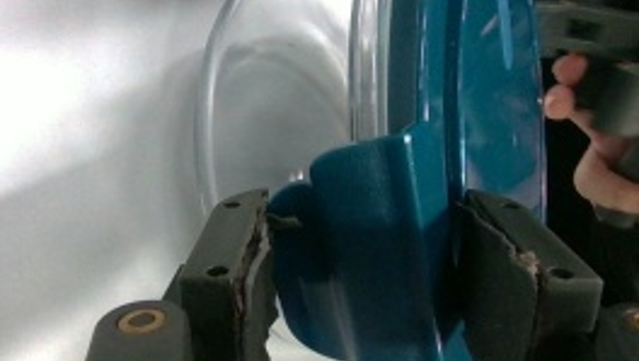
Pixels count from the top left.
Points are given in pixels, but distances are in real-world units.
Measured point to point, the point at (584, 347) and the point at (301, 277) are 2 in apart.
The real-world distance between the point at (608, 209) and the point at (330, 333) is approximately 10 in.
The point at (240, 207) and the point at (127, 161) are 2 in apart.
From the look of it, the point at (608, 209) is 12 in from the camera.
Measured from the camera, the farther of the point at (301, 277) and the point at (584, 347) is the point at (301, 277).
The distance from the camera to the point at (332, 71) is 8 in.
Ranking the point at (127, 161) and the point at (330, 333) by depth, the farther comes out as the point at (127, 161).
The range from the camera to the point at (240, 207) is 4 in.
